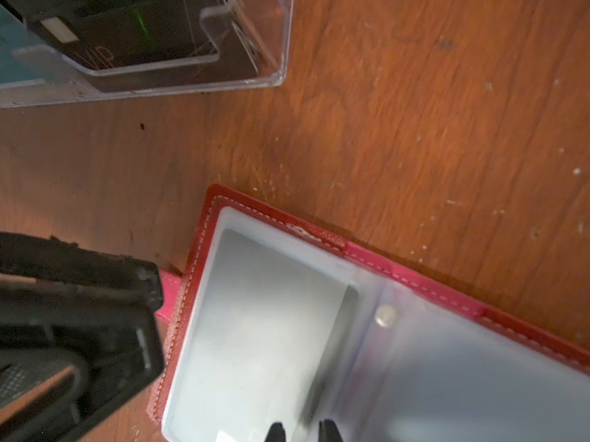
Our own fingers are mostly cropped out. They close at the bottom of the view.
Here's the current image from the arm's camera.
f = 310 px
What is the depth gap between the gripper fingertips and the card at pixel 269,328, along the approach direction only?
around 1.0 inches

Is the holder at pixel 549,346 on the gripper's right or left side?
right

